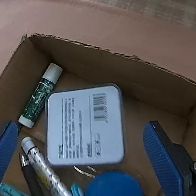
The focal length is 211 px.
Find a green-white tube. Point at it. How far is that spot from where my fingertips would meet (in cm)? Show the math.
Where the fingertips would meet: pixel (81, 125), depth: about 12.9 cm
Green-white tube: pixel (41, 95), depth: about 20.8 cm
Ahead = object depth - fingertip depth = 20.8 - 12.9 = 7.9 cm
Right of the fingertips: about -3.9 cm
Down from the fingertips: about -0.9 cm
Total distance = sqrt(ahead^2 + right^2 + down^2) = sqrt(7.9^2 + (-3.9)^2 + (-0.9)^2) = 8.9 cm
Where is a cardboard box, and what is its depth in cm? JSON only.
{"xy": [191, 100], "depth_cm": 14.6}
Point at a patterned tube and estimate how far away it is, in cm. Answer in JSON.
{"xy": [50, 175], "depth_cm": 17.0}
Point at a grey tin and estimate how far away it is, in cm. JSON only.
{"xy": [84, 125], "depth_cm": 17.0}
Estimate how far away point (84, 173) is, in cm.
17.8
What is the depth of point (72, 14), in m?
0.266
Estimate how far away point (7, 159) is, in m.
0.091
